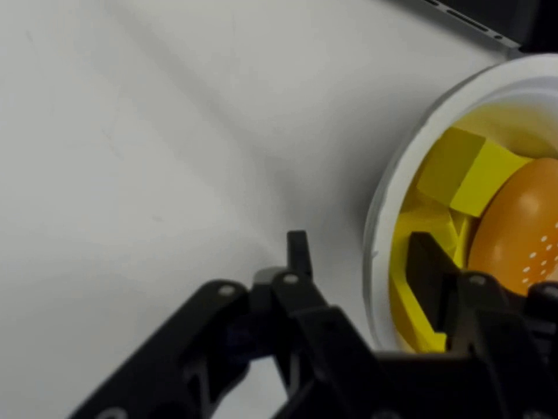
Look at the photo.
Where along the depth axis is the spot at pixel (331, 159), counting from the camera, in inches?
Somewhere near 7.7 in.
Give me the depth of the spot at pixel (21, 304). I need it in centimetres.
I'd estimate 15.8 cm.
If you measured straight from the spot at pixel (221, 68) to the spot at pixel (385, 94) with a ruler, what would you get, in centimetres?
Close to 7.9 cm.
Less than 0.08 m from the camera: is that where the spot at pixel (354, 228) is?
No.
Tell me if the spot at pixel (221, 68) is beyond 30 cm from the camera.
No.
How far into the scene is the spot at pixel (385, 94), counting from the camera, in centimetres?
I'd estimate 20.2 cm.
